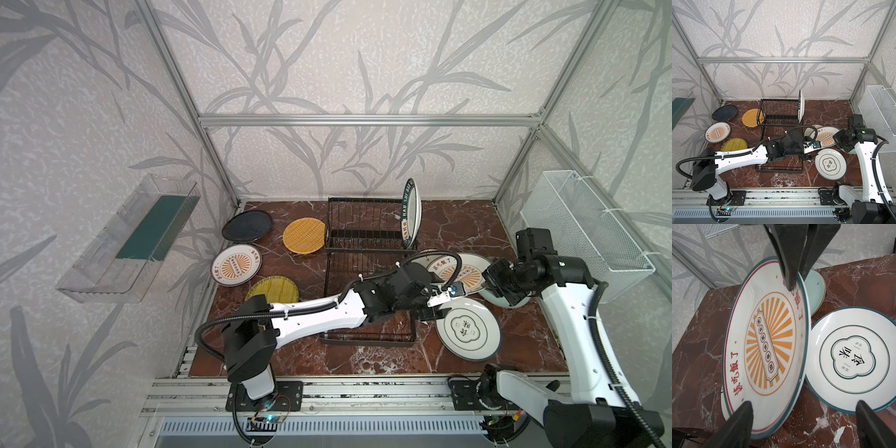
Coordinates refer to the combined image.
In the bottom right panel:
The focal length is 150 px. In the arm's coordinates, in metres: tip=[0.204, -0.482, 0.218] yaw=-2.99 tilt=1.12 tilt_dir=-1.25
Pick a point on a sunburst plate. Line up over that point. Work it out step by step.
Sunburst plate: pixel (767, 340)
Spot straight below the gripper: (845, 426)
Gap right in the picture ≈ -0.065 m
Gap up in the picture ≈ 0.082 m
Picture right, in the arm's axes = (cos(yaw), sin(yaw)) = (cos(-2.99), sin(-2.99)) = (-0.989, -0.151)
Picture up, in the arm's axes = (-sin(yaw), cos(yaw)) = (0.151, -0.989)
Move = gap right × picture right + gap up × picture up = -0.065 × (-0.989, -0.151) + 0.082 × (0.151, -0.989) = (0.077, -0.071) m
Target = tip + move = (0.204, -0.482) + (0.077, -0.071) = (0.281, -0.553) m
Distance to move = √(0.077² + (-0.071)²) = 0.105 m
Lined up already (within 0.02 m)? 0.105 ≥ 0.02, so no
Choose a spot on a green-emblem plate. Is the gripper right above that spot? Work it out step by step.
Green-emblem plate: pixel (858, 359)
Spot straight below the gripper: (845, 426)
Gap right in the picture ≈ 0.043 m
Gap up in the picture ≈ 0.105 m
Picture right, in the arm's axes = (cos(yaw), sin(yaw)) = (cos(-2.99), sin(-2.99)) = (-0.989, -0.151)
Picture up, in the arm's axes = (-sin(yaw), cos(yaw)) = (0.151, -0.989)
Move = gap right × picture right + gap up × picture up = 0.043 × (-0.989, -0.151) + 0.105 × (0.151, -0.989) = (-0.027, -0.110) m
Target = tip + move = (0.204, -0.482) + (-0.027, -0.110) = (0.177, -0.592) m
Distance to move = √((-0.027)² + (-0.110)²) = 0.113 m
Lined up (within 0.02 m)? 0.113 ≥ 0.02, so no
